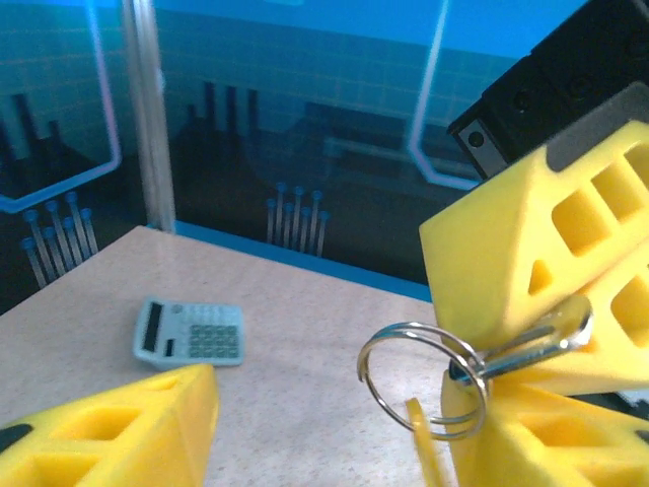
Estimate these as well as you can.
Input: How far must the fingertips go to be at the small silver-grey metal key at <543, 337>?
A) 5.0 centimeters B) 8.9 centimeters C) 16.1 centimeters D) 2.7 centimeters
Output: A
